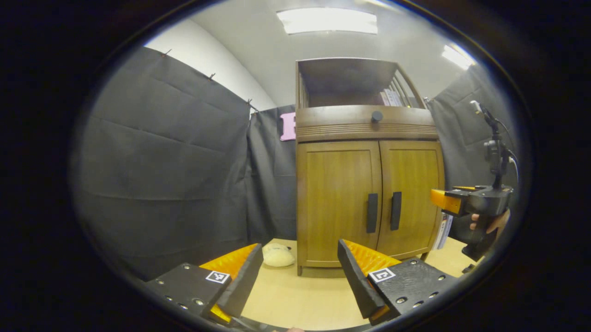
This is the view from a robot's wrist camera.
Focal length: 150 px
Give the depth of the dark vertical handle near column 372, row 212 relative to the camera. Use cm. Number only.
34.5
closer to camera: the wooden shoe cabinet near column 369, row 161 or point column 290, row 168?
wooden shoe cabinet near column 369, row 161
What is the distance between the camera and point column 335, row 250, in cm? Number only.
35.6
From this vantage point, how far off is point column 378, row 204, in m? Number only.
0.347
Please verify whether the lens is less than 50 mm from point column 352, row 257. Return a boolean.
False
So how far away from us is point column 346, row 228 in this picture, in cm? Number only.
36.1
